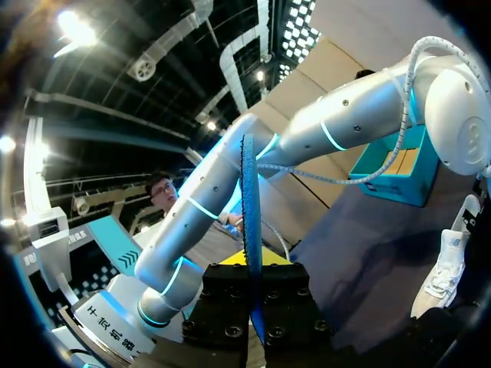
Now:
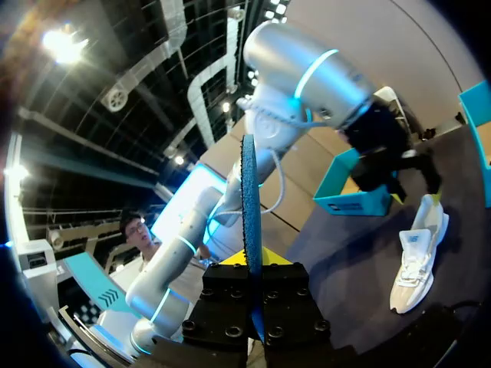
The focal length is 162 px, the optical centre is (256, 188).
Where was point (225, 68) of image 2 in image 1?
[258, 38]
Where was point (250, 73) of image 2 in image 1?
[284, 44]
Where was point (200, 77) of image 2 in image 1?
[232, 45]
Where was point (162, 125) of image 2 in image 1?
[193, 92]
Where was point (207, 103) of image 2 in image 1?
[240, 71]
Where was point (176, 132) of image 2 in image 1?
[208, 99]
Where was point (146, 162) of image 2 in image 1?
[177, 127]
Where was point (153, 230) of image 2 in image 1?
[179, 193]
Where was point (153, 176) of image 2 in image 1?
[184, 141]
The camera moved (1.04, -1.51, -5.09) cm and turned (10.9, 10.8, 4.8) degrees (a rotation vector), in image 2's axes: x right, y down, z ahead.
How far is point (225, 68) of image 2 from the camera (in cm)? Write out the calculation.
Match in image 1: (258, 38)
Lens distortion: too large to triangulate
Depth ~ 413.9 cm
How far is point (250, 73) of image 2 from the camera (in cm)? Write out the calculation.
Match in image 1: (284, 44)
Lens distortion: too large to triangulate
Depth ~ 491.9 cm
